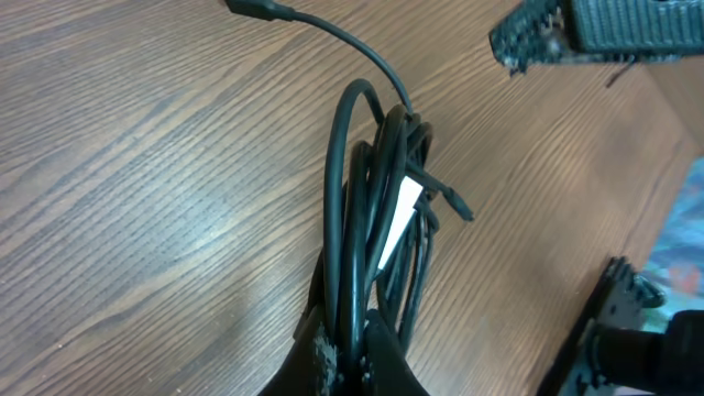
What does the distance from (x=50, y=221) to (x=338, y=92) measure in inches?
11.13

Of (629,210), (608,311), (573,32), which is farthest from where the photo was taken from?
(629,210)

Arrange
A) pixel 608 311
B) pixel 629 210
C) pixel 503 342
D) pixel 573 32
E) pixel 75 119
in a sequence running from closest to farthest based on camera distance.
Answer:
pixel 573 32 → pixel 75 119 → pixel 503 342 → pixel 608 311 → pixel 629 210

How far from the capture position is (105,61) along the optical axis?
307 mm

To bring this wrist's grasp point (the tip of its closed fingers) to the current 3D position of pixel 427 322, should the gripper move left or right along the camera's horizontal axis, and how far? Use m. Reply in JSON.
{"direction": "right", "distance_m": 0.079}

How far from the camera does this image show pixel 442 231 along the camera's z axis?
0.410 m

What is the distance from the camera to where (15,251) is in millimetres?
255

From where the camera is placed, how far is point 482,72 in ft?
1.635

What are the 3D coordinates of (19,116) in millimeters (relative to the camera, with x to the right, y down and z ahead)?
(-258, -64, 274)

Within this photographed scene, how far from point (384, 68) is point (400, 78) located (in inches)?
1.09

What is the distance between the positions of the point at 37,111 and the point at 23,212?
81 millimetres

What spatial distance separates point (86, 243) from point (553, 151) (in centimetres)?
57.0

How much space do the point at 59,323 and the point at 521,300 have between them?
1.497ft

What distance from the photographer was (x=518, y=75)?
529mm

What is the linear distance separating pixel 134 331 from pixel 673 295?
49.16 inches

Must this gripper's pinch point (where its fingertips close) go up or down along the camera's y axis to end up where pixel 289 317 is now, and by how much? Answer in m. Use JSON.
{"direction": "down", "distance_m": 0.073}

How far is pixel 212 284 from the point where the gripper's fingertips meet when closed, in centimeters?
24.1

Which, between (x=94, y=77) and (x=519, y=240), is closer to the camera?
(x=94, y=77)

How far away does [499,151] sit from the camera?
47.7 cm

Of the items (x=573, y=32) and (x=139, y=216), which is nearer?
(x=573, y=32)

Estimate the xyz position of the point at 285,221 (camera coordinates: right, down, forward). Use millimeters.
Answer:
(-64, 21, 339)

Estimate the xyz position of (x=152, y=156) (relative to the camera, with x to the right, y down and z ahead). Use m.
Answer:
(-0.172, -0.036, 0.305)

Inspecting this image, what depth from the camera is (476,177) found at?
0.449 meters

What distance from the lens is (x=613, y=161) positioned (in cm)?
57.9

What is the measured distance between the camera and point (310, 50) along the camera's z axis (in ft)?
1.290

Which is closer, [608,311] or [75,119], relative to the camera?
[75,119]

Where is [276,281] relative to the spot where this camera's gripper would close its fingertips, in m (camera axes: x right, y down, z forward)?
(-0.068, 0.041, 0.228)
